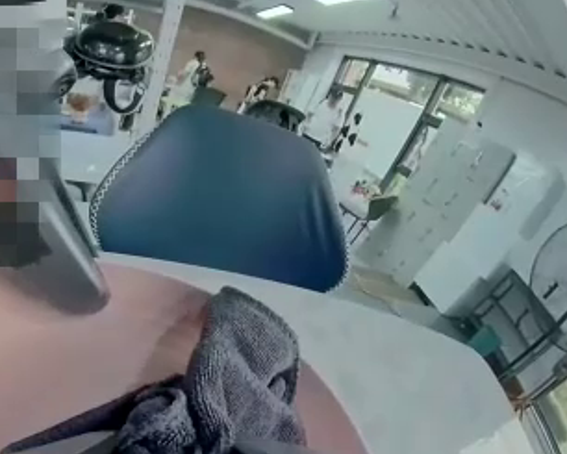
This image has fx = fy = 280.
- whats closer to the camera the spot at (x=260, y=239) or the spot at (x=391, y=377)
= spot at (x=391, y=377)
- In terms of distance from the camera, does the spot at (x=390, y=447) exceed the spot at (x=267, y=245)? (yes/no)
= no
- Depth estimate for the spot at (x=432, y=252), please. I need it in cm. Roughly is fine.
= 287
